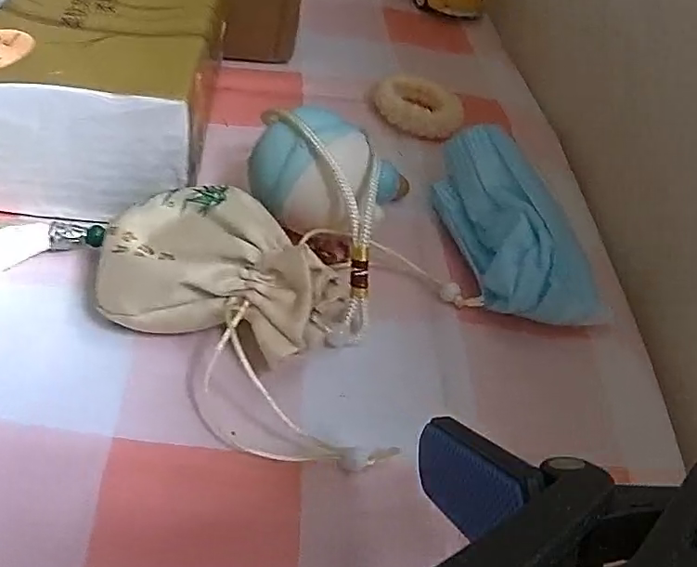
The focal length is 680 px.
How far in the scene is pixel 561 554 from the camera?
2.99 inches

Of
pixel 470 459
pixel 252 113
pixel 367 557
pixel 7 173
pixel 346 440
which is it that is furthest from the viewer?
pixel 252 113

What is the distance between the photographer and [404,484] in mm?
197

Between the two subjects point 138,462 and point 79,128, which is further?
point 79,128

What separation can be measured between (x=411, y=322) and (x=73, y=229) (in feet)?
0.42

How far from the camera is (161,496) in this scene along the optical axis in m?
0.18

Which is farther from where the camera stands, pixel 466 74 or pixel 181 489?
pixel 466 74

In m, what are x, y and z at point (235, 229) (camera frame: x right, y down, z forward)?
(-0.036, -0.017, 0.217)

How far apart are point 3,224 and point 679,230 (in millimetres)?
267

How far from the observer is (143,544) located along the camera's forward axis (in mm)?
168

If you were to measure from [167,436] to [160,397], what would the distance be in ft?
0.05

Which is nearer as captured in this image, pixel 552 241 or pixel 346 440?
pixel 346 440

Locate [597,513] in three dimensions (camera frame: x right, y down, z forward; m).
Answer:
(0.034, 0.030, 0.084)

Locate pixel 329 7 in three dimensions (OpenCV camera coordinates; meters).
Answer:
(-0.008, -0.177, 0.425)

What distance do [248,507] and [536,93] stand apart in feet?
1.01

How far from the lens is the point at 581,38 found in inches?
13.45

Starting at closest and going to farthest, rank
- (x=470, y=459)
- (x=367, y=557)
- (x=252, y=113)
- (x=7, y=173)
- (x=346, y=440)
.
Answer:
(x=470, y=459) → (x=367, y=557) → (x=346, y=440) → (x=7, y=173) → (x=252, y=113)

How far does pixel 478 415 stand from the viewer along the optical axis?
0.722 feet

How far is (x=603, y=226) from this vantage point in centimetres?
31.4

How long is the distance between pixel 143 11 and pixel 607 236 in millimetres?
228

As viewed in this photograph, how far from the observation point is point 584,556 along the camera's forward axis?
86 mm

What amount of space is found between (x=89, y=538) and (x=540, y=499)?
0.13 metres

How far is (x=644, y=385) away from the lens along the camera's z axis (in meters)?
0.24
